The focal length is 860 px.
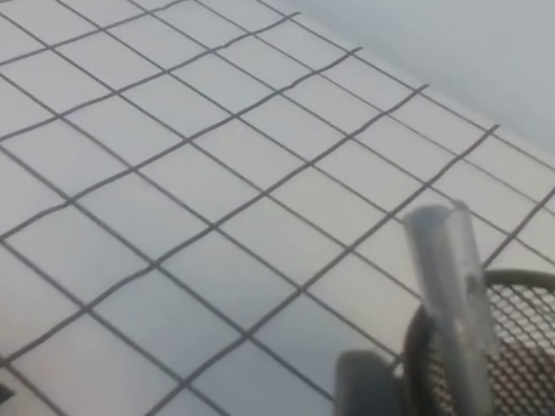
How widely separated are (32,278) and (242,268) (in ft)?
0.30

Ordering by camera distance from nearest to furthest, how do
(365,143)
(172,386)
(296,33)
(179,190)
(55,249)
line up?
(172,386), (55,249), (179,190), (365,143), (296,33)

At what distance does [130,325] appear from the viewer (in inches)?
13.00

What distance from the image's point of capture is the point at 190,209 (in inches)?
15.71

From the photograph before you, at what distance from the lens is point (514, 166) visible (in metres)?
0.51

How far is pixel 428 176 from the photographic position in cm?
47.8

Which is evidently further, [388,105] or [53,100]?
[388,105]

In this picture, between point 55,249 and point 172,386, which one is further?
point 55,249

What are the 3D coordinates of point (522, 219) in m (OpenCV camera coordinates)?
(0.128, 0.006, 0.470)

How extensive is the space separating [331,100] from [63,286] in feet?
0.76

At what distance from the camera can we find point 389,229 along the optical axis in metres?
0.43

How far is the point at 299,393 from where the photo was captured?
32.6cm

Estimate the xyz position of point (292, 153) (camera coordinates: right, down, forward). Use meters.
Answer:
(0.008, -0.029, 0.459)

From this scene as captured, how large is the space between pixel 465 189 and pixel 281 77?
127 millimetres

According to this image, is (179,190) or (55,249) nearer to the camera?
(55,249)

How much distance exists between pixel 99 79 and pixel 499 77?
238mm

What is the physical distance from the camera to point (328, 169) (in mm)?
457

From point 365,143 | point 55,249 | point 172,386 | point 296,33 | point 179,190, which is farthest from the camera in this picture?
point 296,33

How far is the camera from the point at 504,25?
52.1 cm

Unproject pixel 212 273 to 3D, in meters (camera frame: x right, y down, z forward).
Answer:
(-0.028, 0.028, 0.367)

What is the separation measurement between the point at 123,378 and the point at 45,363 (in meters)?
0.03

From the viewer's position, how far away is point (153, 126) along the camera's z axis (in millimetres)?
445

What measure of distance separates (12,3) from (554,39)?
0.31 meters
